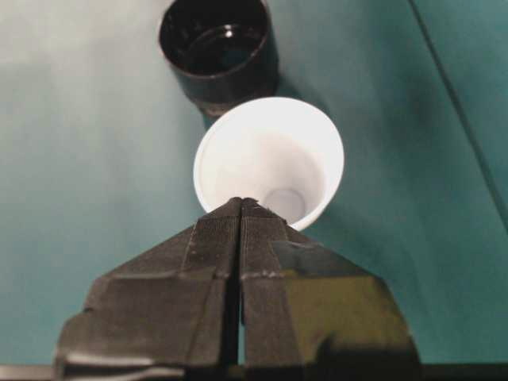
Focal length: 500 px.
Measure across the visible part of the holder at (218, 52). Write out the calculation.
Real size: about 6.7 cm
Edge pixels: (173, 72), (271, 25)
Size in pixels = sqrt((271 - 173)^2 + (72 - 25)^2) = 109 px
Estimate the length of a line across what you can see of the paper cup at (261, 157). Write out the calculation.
Real size: about 7.8 cm
Edge pixels: (199, 145), (342, 173)
Size in pixels = sqrt((342 - 199)^2 + (173 - 145)^2) = 146 px
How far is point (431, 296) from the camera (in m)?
0.296
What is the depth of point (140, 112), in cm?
37.0
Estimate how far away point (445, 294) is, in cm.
29.5
